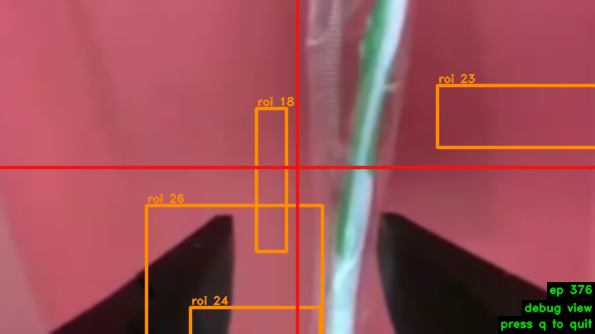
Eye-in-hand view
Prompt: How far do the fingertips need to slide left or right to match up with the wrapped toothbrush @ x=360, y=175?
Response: right 0.012 m

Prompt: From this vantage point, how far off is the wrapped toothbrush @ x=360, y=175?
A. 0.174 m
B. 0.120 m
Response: B

